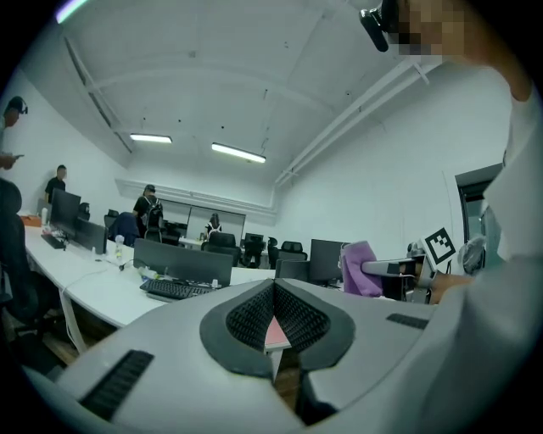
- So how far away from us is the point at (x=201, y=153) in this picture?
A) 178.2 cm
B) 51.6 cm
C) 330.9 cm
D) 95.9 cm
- C
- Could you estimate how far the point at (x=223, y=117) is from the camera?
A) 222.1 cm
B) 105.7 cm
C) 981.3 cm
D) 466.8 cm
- A
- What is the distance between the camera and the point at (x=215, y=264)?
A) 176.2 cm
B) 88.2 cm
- B
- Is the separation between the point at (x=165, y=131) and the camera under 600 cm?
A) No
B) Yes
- B
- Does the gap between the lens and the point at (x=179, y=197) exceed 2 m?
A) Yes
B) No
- A
